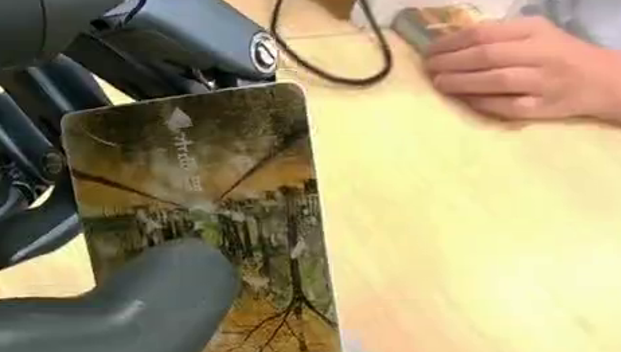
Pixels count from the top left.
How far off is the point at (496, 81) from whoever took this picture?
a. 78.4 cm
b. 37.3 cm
b
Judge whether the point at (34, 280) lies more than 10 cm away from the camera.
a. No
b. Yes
b
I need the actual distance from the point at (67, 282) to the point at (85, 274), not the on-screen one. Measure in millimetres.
7 mm
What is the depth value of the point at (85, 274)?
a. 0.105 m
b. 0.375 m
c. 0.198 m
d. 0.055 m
c
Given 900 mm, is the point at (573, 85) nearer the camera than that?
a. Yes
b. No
a
